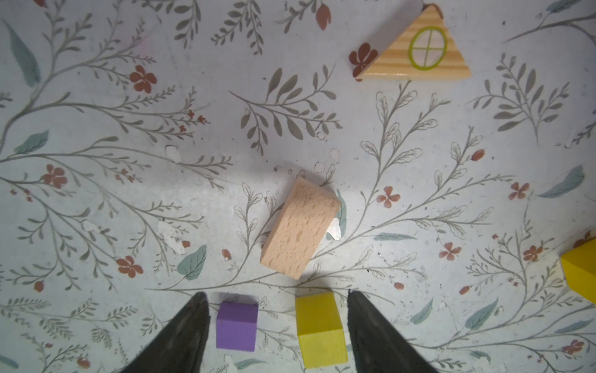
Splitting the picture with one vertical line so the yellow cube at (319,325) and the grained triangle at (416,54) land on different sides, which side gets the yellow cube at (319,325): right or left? left
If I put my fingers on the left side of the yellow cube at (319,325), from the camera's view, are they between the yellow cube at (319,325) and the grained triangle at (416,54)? no
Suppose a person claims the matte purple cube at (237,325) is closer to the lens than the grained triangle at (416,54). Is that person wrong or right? wrong
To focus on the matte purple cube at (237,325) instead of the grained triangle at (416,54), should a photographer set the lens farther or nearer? farther
